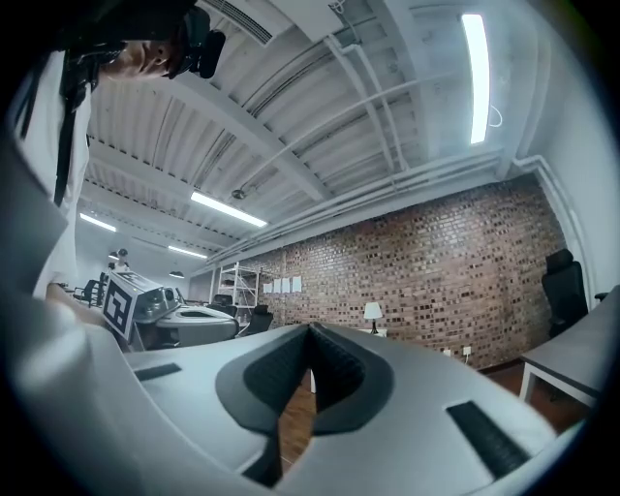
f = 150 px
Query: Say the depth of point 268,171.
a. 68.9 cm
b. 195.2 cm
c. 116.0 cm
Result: b
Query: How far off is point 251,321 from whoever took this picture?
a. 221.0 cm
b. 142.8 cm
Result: a
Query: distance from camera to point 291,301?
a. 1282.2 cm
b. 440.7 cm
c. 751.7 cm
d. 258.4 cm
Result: d
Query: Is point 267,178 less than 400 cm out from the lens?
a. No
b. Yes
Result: b
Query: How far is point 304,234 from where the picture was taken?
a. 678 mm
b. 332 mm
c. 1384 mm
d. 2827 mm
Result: d
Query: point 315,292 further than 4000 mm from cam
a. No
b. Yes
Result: a
